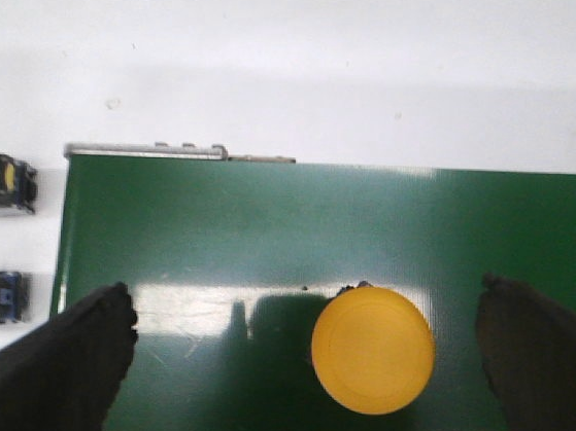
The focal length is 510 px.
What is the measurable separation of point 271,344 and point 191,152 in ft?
0.318

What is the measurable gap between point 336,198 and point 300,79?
0.117m

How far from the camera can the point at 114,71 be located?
0.328 m

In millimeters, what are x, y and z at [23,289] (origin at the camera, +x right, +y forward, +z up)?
(-150, 297, -42)

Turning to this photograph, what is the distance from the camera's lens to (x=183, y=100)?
0.323m

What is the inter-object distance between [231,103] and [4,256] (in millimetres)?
163

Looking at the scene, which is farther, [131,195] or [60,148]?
[60,148]

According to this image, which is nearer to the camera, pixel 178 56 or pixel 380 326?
pixel 380 326

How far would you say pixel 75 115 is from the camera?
323 mm

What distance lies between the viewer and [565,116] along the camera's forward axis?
314 mm

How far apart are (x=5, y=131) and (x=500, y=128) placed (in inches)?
12.14

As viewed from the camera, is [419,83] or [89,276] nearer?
[89,276]

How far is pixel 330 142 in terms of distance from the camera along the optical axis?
316mm

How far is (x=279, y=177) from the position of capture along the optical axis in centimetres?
24.2

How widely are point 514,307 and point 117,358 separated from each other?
7.9 centimetres

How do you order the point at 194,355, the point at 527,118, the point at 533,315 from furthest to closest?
the point at 527,118 → the point at 194,355 → the point at 533,315

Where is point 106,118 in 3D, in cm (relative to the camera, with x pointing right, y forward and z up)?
(-11.3, 32.2, 6.1)

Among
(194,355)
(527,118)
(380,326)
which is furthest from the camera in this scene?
(527,118)

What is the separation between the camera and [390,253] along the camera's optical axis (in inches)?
9.24

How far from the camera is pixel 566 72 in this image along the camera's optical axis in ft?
1.044

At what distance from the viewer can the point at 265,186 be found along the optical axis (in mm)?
242

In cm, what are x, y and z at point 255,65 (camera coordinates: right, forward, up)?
(-2.1, 32.7, 9.7)

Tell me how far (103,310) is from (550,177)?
0.213 metres
